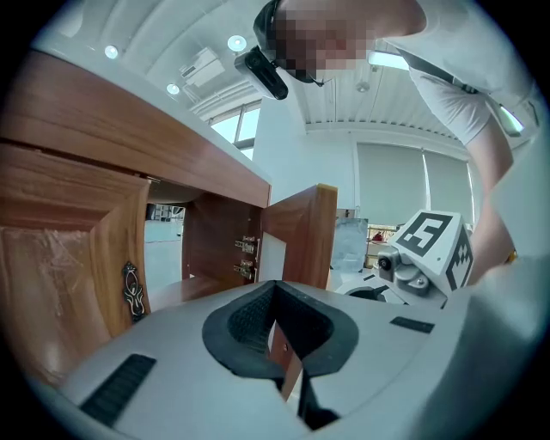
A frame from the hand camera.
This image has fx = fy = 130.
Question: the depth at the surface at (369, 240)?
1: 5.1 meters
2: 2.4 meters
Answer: 2: 2.4 meters

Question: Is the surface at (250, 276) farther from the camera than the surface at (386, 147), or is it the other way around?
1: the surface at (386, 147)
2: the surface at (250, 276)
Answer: 1: the surface at (386, 147)

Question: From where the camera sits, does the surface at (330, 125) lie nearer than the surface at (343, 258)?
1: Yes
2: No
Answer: 2: No

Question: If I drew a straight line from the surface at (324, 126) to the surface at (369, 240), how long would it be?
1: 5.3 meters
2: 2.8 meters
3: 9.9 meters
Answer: 2: 2.8 meters

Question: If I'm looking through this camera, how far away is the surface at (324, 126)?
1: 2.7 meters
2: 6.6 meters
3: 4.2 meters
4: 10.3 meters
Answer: 1: 2.7 meters

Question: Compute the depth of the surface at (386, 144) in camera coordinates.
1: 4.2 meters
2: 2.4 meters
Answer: 2: 2.4 meters

